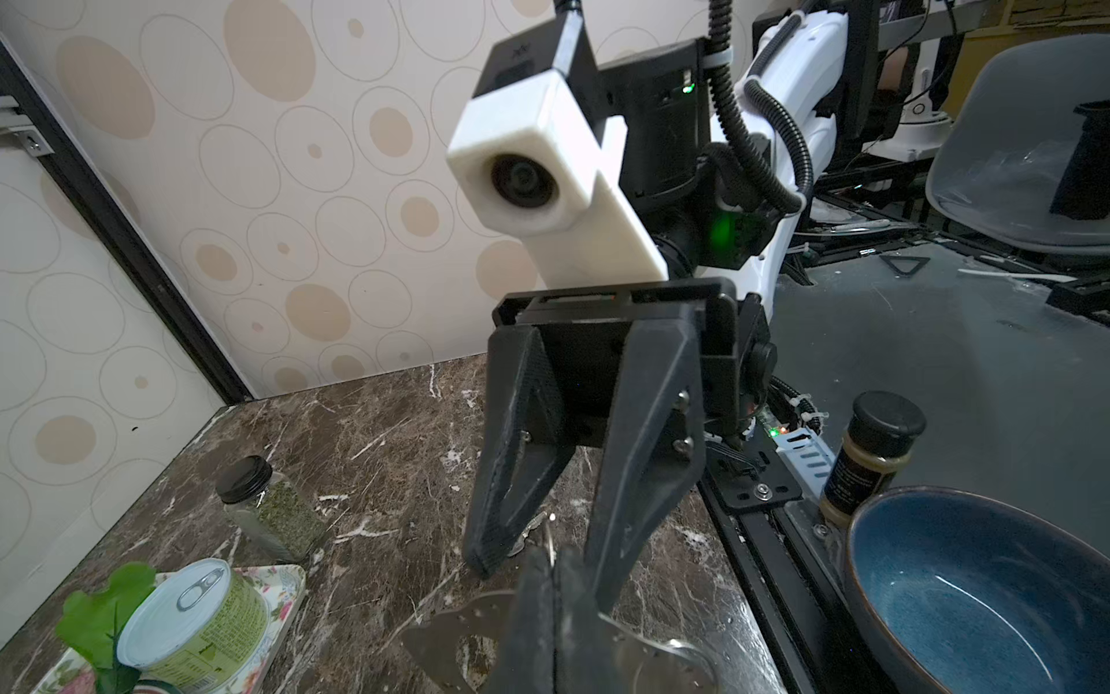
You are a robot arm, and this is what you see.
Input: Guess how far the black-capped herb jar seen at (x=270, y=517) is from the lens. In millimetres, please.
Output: Approximately 365 mm.
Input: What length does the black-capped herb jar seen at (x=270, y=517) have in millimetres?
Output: Approximately 114 mm.
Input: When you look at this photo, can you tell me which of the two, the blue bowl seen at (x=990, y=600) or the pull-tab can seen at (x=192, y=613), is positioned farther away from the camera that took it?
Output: The pull-tab can.
